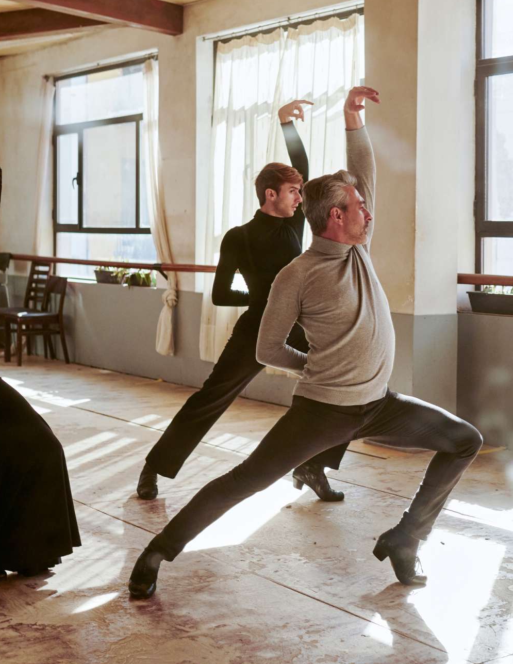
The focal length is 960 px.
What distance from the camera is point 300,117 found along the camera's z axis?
154 inches

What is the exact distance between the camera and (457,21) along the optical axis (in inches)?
221

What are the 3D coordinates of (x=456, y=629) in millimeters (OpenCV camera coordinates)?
(617, 920, 2978)

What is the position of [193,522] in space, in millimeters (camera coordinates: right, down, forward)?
(-205, 614, 3099)

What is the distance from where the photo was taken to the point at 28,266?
10444mm

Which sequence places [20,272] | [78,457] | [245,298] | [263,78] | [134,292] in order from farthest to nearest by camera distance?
[20,272]
[134,292]
[263,78]
[78,457]
[245,298]

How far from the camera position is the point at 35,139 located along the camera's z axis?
10272 millimetres

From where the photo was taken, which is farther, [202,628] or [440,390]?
[440,390]

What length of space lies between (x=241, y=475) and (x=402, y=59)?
330 cm

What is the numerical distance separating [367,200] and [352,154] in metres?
0.18

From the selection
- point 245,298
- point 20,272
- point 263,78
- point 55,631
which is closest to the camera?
point 55,631

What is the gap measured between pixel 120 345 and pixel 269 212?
16.6 feet

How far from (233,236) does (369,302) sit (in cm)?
125

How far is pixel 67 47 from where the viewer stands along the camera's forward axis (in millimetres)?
9445

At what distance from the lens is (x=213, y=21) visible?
24.9ft

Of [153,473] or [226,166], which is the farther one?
[226,166]

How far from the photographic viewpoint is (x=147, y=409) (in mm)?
7008

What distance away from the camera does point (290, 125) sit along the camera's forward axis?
13.5ft

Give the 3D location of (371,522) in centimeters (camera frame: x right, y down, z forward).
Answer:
(50, 82, 414)

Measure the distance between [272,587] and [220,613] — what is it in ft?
0.97

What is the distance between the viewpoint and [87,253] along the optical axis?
9.81 m

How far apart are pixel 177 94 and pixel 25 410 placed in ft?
16.7
